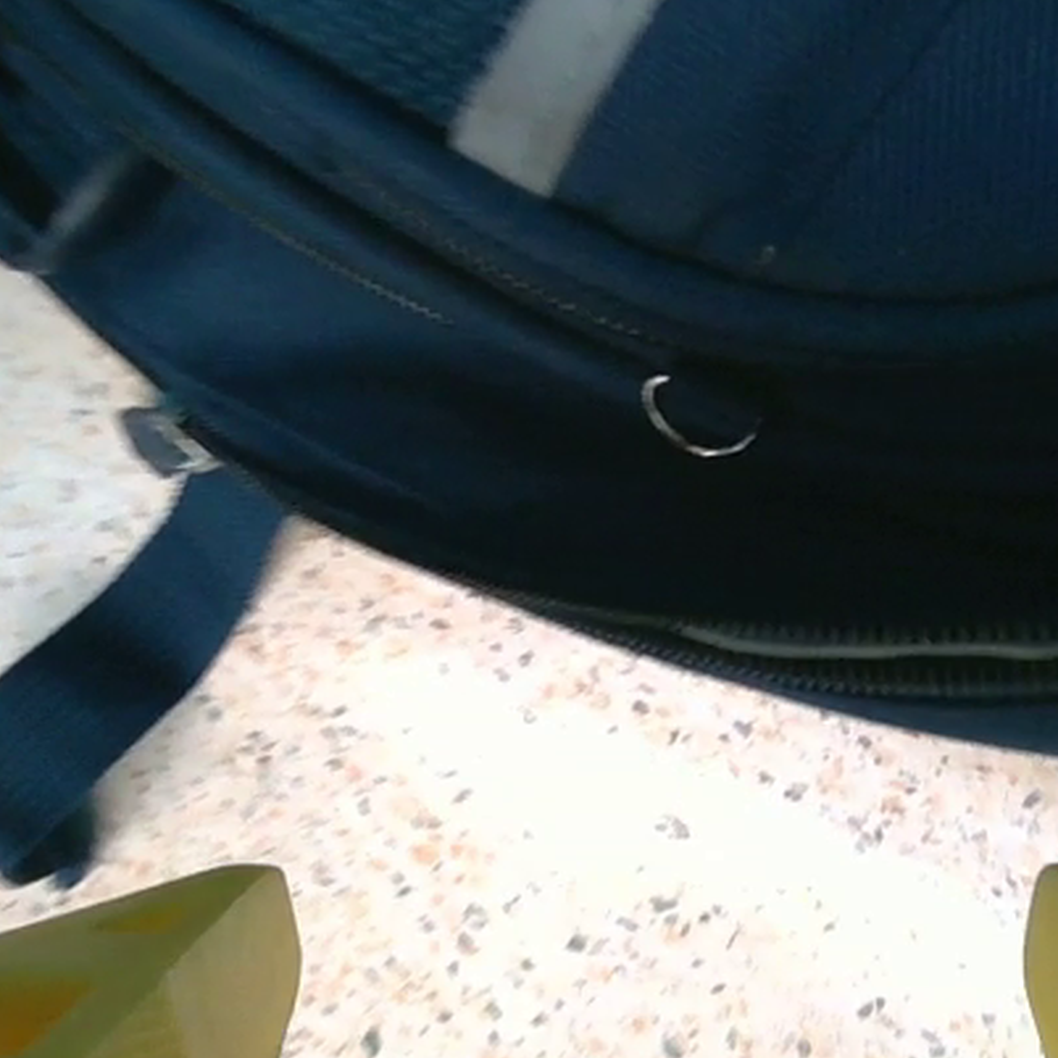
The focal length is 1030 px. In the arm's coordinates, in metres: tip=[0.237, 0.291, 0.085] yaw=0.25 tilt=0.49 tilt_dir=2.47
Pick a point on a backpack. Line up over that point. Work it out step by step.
Backpack: at (911, 311)
Where the gripper would land: (790, 729)
Error right in the image ≈ 0.021 m
Error up in the image ≈ 0.053 m
Image right, in the arm's axes = (cos(yaw), sin(yaw)) = (cos(0.25), sin(0.25)) = (0.969, 0.247)
Image up, in the arm's axes = (-sin(yaw), cos(yaw)) = (-0.247, 0.969)
Move = error right · image right + error up · image up = 0.021 · (0.969, 0.247) + 0.053 · (-0.247, 0.969) = (0.007, 0.057) m
New position = tip + move = (0.237, 0.291) + (0.007, 0.057) = (0.244, 0.348) m
Length of the move = √(0.007² + 0.057²) = 0.057 m
Lined up already (within 0.02 m)? 0.057 ≥ 0.02, so no
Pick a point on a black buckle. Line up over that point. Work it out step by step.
Black buckle: at (17, 167)
Where the gripper would land: (790, 729)
Error right in the image ≈ -0.100 m
Error up in the image ≈ 0.082 m
Image right, in the arm's axes = (cos(yaw), sin(yaw)) = (cos(0.25), sin(0.25)) = (0.969, 0.247)
Image up, in the arm's axes = (-sin(yaw), cos(yaw)) = (-0.247, 0.969)
Move = error right · image right + error up · image up = -0.100 · (0.969, 0.247) + 0.082 · (-0.247, 0.969) = (-0.117, 0.055) m
New position = tip + move = (0.237, 0.291) + (-0.117, 0.055) = (0.120, 0.346) m
Length of the move = √((-0.117)² + 0.055²) = 0.129 m
Lined up already (within 0.02 m)? 0.129 ≥ 0.02, so no
